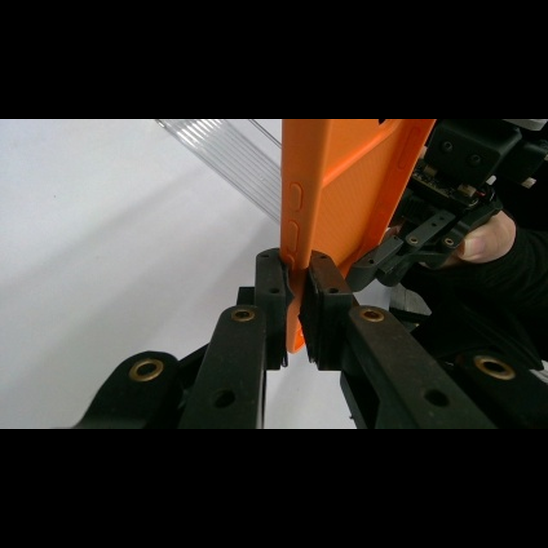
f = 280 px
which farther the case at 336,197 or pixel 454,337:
pixel 454,337
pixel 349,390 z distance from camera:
74 mm
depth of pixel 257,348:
62 mm
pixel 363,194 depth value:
133 mm
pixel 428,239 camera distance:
165 mm
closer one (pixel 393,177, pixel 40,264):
pixel 393,177
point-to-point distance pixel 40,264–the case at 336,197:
186 mm
